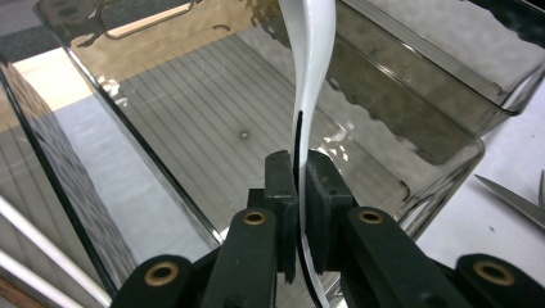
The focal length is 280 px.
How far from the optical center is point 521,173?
0.253 meters

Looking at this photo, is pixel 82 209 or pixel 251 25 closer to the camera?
pixel 82 209

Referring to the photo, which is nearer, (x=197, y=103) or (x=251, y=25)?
(x=197, y=103)

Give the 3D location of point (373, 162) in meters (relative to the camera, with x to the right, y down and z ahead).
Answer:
(0.086, 0.007, 0.236)

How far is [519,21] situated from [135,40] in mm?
356

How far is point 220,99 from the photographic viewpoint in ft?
0.823

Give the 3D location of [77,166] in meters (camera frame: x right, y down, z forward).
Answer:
(-0.136, 0.008, 0.193)

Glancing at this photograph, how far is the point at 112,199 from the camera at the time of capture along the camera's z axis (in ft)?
0.647

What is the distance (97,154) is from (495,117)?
0.287 meters

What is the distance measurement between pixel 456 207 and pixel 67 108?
1.090 feet

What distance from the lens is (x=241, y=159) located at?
0.223 metres

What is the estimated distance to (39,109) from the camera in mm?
186

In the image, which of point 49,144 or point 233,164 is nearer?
point 49,144

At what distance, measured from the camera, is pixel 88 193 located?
0.579ft

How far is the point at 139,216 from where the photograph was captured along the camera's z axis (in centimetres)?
19.4

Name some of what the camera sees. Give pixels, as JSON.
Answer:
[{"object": "white spoon", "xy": [310, 77]}]

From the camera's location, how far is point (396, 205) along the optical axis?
0.219 metres

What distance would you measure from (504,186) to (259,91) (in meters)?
0.234
